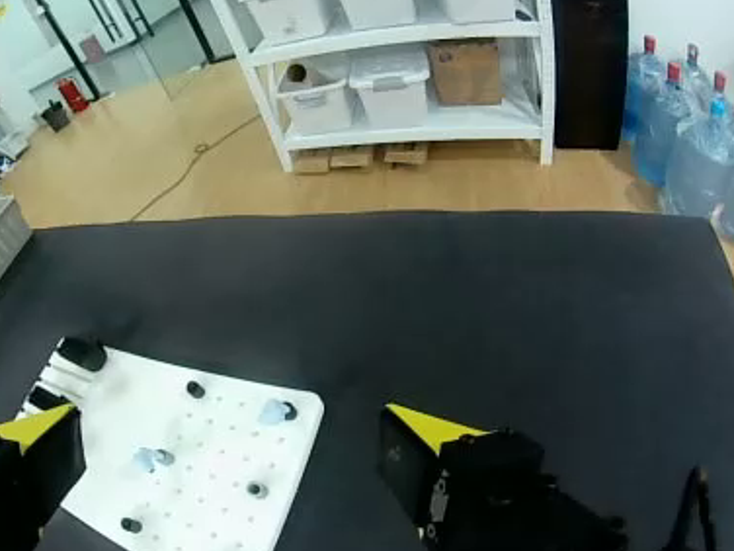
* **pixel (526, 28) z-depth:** 44.4 inches
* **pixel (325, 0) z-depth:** 49.1 inches
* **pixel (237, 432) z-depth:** 10.7 inches
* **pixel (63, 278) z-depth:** 17.0 inches
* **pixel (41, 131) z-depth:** 129.9 inches
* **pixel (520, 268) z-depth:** 13.0 inches
